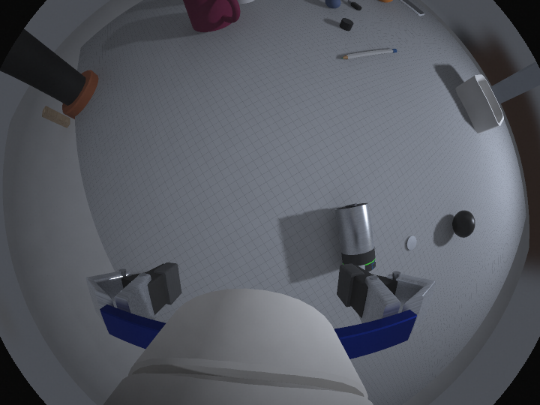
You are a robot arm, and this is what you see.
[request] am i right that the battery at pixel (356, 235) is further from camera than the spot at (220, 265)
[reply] no
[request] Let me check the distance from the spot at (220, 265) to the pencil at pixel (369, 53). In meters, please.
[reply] 0.339 m
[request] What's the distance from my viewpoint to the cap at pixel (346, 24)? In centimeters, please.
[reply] 17.9 cm
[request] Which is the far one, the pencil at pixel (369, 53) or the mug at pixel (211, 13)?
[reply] the pencil
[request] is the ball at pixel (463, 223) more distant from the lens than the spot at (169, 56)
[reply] no
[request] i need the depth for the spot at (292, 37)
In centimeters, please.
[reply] 18.7 cm
